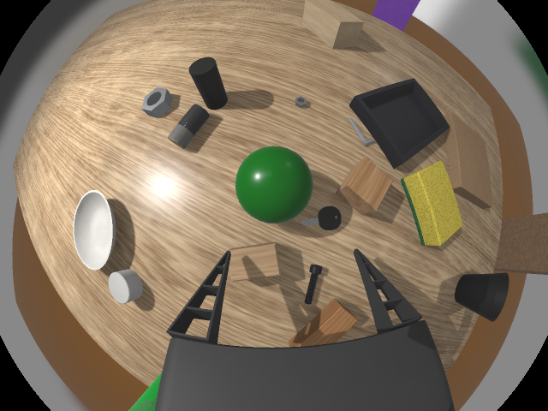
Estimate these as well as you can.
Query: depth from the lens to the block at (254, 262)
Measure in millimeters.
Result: 158
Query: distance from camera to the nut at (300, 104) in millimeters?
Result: 203
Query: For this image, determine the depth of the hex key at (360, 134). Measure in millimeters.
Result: 200
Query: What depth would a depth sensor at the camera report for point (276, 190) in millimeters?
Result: 129
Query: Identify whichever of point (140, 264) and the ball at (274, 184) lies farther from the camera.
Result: point (140, 264)
